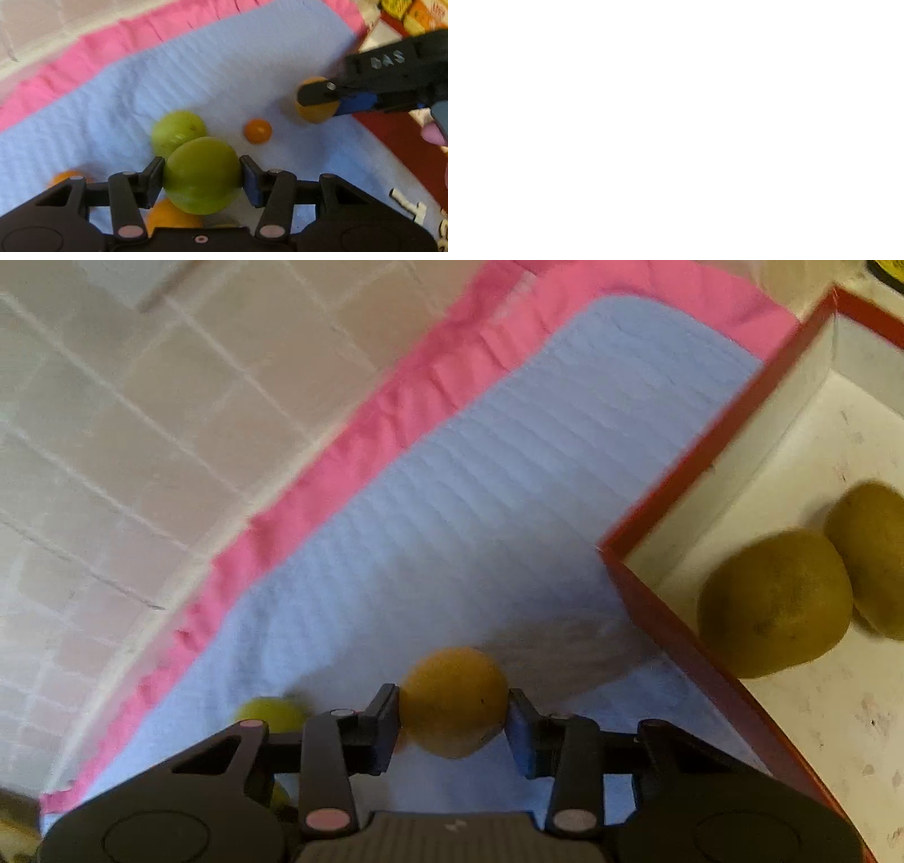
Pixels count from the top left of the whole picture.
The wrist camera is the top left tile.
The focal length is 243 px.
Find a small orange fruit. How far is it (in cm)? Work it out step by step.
Pixel: (258, 131)
Opposite edges: (243, 131), (272, 131)
Size in pixels = 272 - 243 = 29 px
Real size ≈ 2.8 cm
Distance from the camera = focal length · real size / size in pixels = 243 · 2.8 / 29 = 23.5 cm
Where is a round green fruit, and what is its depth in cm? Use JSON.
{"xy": [203, 176], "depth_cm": 12.4}
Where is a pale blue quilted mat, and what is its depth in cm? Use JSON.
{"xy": [232, 58], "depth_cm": 30.0}
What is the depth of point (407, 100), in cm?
15.1
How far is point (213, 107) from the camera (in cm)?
24.9
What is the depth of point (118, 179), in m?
0.10
